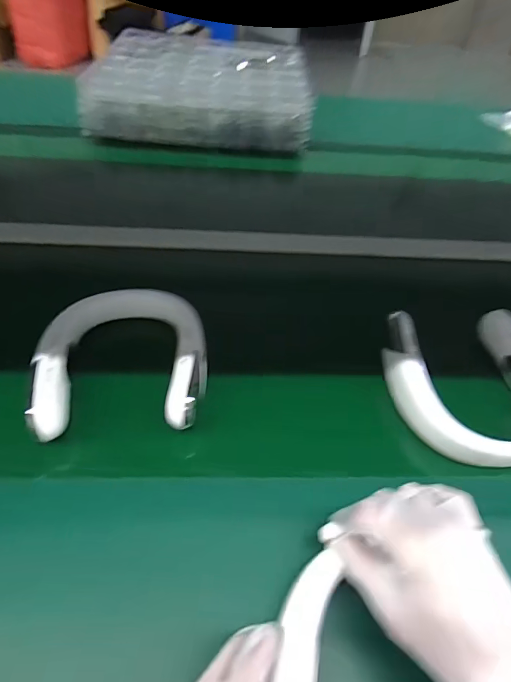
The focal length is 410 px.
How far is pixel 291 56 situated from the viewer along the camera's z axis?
3.857 feet

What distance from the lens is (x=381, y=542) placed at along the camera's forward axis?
0.280 meters

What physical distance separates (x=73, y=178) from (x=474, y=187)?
131.6 cm

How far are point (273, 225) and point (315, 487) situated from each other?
2.539 ft

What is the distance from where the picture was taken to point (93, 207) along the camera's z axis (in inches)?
42.59

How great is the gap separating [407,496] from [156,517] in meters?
0.492

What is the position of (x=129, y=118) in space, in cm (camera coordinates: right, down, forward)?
(-29.0, -50.9, 93.0)

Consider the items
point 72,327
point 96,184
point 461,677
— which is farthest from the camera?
point 96,184

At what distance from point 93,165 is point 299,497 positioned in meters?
0.913

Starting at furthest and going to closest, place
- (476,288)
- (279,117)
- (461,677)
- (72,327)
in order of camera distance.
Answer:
1. (476,288)
2. (279,117)
3. (72,327)
4. (461,677)

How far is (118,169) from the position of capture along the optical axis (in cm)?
104.5

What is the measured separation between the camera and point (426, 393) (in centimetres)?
45.1

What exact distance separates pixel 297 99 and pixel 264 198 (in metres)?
0.287

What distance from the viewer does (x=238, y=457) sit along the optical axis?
783 mm

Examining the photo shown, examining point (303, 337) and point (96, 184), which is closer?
point (96, 184)

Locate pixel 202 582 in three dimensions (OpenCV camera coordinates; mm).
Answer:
(-89, 404, 679)

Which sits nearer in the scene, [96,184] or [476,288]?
[96,184]

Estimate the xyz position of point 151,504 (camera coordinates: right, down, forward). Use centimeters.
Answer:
(-17.5, 27.4, 68.1)

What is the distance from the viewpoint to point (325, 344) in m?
1.449

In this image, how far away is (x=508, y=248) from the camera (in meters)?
1.488

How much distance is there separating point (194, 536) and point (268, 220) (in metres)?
0.876

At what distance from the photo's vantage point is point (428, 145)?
1.350 metres

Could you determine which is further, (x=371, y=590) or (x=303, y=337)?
(x=303, y=337)
